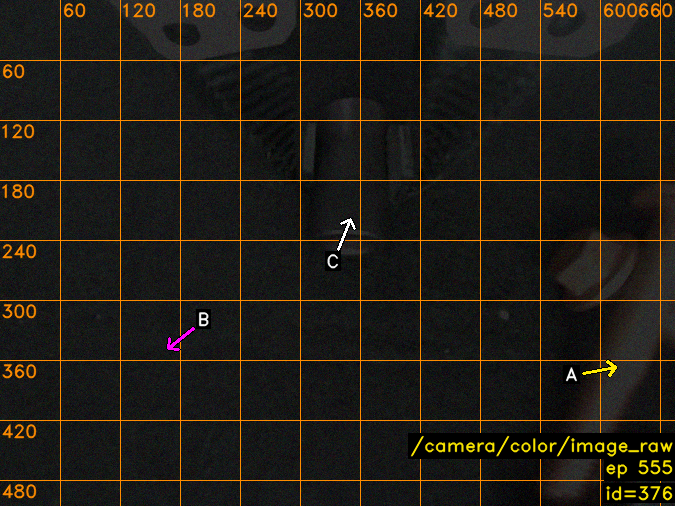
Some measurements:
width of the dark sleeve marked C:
0.016 meters
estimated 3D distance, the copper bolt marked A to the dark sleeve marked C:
0.061 meters
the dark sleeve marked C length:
0.038 meters
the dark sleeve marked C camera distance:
0.103 meters
